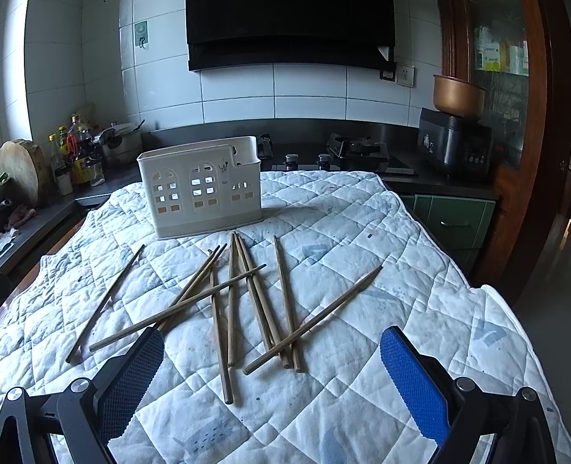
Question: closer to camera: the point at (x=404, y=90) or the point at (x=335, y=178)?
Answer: the point at (x=335, y=178)

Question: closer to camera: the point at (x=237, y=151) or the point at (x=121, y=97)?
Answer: the point at (x=237, y=151)

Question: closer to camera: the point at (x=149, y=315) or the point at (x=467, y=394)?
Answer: the point at (x=467, y=394)

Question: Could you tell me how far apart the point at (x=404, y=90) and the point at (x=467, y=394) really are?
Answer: about 55.0 inches

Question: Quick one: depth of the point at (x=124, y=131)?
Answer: about 37.5 inches

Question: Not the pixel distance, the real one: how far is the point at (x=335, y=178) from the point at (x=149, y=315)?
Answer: about 21.5 inches

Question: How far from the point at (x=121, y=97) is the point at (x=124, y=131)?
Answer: about 11.5 inches

